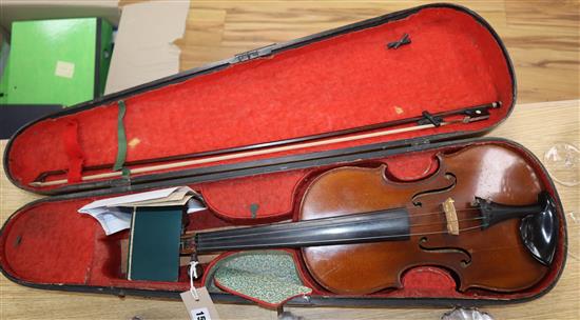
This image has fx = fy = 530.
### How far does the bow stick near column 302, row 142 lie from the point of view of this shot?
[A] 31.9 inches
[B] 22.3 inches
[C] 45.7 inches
A

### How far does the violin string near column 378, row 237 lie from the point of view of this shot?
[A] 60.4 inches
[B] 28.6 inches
B

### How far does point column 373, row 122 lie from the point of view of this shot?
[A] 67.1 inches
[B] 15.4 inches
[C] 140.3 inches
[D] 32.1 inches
D

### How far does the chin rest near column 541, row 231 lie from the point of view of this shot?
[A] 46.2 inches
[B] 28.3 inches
B

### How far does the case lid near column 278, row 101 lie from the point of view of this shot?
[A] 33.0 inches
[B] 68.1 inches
A

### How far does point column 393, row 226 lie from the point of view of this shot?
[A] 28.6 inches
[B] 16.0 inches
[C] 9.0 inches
A

